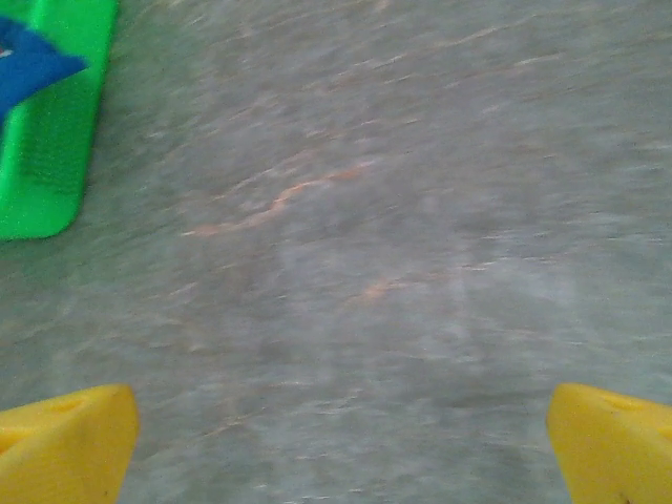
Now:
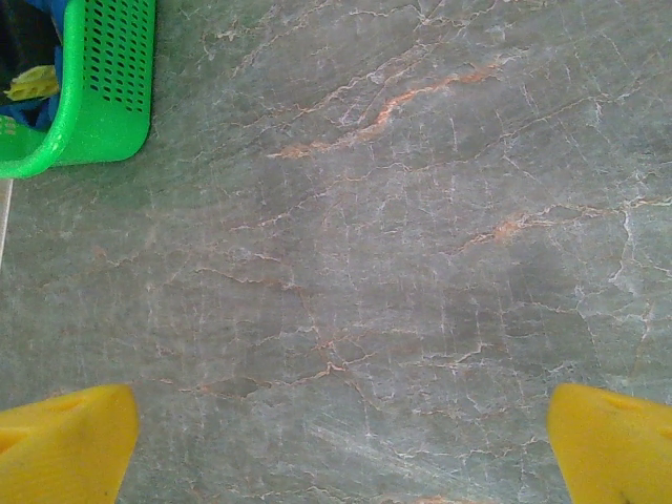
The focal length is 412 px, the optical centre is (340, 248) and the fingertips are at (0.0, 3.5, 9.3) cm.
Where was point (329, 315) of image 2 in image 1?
[229, 373]
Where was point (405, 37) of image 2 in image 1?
[296, 143]
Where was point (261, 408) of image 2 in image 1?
[162, 471]
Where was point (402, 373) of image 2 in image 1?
[290, 422]
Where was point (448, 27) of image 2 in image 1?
[327, 138]
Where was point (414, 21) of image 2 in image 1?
[302, 132]
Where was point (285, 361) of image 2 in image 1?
[186, 420]
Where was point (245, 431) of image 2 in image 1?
[146, 496]
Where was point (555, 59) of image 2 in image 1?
[402, 163]
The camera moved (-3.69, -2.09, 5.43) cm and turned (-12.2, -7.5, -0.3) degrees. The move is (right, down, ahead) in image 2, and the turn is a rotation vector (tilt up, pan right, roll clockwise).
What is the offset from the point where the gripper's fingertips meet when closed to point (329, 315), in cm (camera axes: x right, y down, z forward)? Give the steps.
Same point in image 1: (229, 373)
Lens distortion: small
With the camera's turn undone = (229, 373) rotated by (12.2, 7.5, 0.3) degrees = (288, 279)
Disparity in x = 288 - 329 = -41 px
Pixels from centre = 288 - 340 = -52 px
Depth = (focal length · move right - pixels from centre · move ahead) / disparity = (412 · (-3.69) - (-52) · 5.43) / (-41) = (-1520.28 - (-282.36)) / (-41) = -1237.92 / (-41) = 30.2 cm
Right of the camera = (x - centre x) · depth / focal length = (329 - 340) · 30.2 / 412 = -0.8 cm
Down from the camera = (y - centre y) · depth / focal length = (315 - 248) · 30.2 / 412 = 4.9 cm
From the fingertips = (right, down, depth) - fingertips = (-0.8, 4.9, 30.2) - (0.0, 3.5, 9.3) = (-0.8, 1.4, 20.9) cm
Is that point where the fingertips would close? no
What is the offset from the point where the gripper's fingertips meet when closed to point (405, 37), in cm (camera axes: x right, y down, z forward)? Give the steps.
Same point in image 1: (296, 143)
Lens distortion: small
With the camera's turn undone = (296, 143) rotated by (12.2, 7.5, 0.3) degrees = (350, 43)
Disparity in x = 350 - 405 = -55 px
Pixels from centre = 350 - 340 = 10 px
Depth = (focal length · move right - pixels from centre · move ahead) / disparity = (412 · (-3.69) - 10 · 5.43) / (-55) = (-1520.28 - 54.3) / (-55) = -1574.58 / (-55) = 28.6 cm
Right of the camera ≈ 4.6 cm
Down from the camera ≈ -14.9 cm
From the fingertips = (right, down, depth) - fingertips = (4.6, -14.9, 28.6) - (0.0, 3.5, 9.3) = (4.6, -18.4, 19.3) cm
Is that point where the fingertips would close? no
